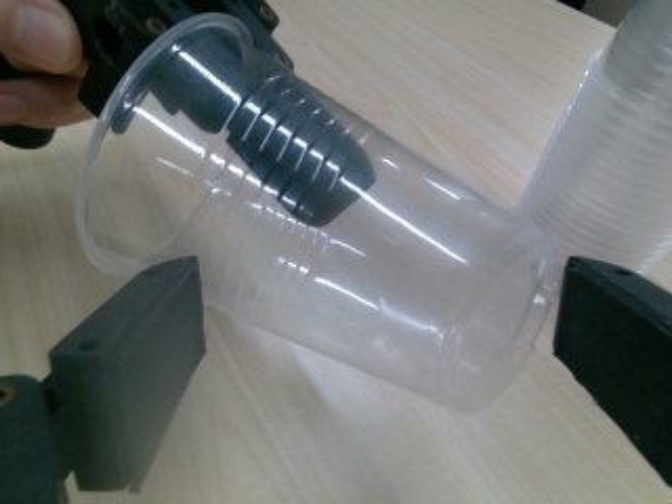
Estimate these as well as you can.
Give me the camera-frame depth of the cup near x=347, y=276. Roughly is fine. About 0.11 m
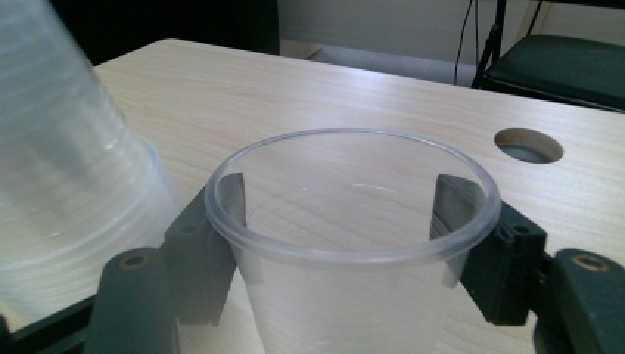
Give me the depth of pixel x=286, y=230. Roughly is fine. About 0.14 m
